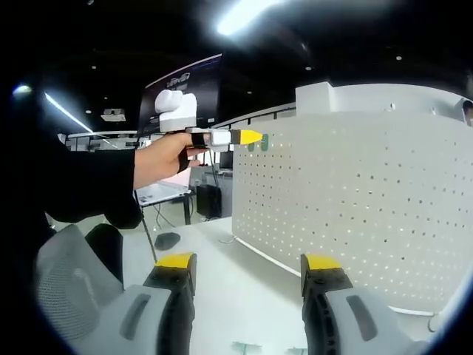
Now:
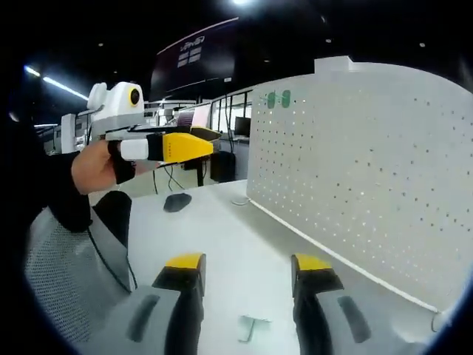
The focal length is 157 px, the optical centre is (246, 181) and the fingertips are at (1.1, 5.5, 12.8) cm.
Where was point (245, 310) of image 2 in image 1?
[237, 337]
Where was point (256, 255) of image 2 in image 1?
[245, 290]
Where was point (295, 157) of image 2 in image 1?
[278, 188]
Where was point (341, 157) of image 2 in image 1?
[325, 184]
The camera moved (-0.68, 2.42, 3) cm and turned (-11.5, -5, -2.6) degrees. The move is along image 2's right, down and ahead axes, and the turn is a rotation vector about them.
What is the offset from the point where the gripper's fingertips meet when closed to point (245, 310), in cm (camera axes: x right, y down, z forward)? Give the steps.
Match in image 1: (237, 337)
Lens distortion: too large to triangulate
Estimated depth ≈ 17.0 cm
Right of the camera ≈ -0.1 cm
Down from the camera ≈ 18.6 cm
From the fingertips = (right, down, depth) - fingertips = (-0.1, 18.6, 17.0) - (1.1, 5.5, 12.8) = (-1.2, 13.1, 4.2) cm
Would closing now pinch that exact spot? no
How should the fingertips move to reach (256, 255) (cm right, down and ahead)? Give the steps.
Match in image 1: (245, 290)
Lens distortion: too large to triangulate
Estimated depth ≈ 28.7 cm
Right of the camera ≈ 2.1 cm
Down from the camera ≈ 14.7 cm
From the fingertips = (right, down, depth) - fingertips = (2.1, 14.7, 28.7) - (1.1, 5.5, 12.8) = (1.0, 9.2, 15.9) cm
Would closing now pinch that exact spot? no
